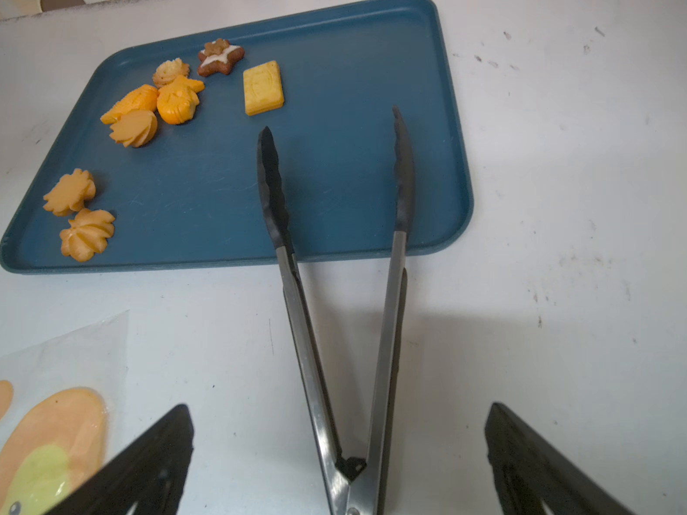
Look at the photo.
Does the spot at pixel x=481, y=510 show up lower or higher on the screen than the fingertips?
Lower.
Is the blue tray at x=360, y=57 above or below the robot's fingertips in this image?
Above.
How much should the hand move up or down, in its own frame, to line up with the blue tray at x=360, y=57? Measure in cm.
Up by 12.3 centimetres.
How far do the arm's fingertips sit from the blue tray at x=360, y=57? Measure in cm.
About 30.7 centimetres.
